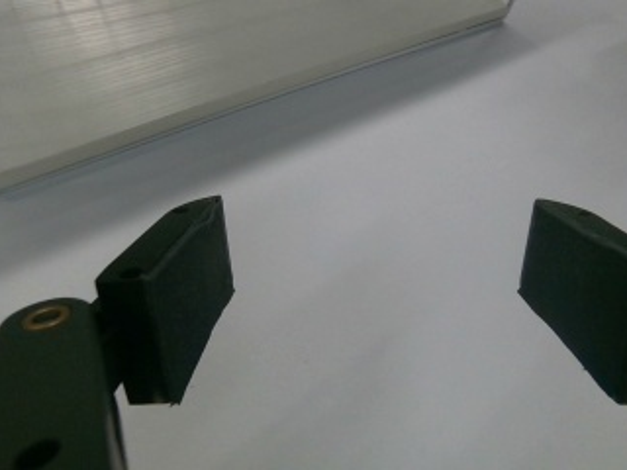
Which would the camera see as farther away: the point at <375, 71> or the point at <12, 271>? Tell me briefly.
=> That would be the point at <375, 71>.
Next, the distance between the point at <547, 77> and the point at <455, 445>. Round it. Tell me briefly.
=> Around 11 in, point to point.
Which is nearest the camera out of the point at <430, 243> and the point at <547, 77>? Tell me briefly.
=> The point at <430, 243> sits closer.
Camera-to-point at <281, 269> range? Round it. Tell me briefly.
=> About 8 in.
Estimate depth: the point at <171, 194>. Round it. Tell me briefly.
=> I'd say 9 in.
